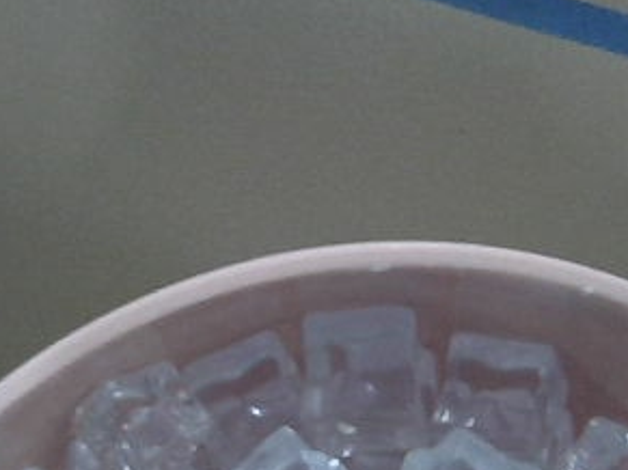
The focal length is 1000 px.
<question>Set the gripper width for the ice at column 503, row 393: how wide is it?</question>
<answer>2.6 cm</answer>
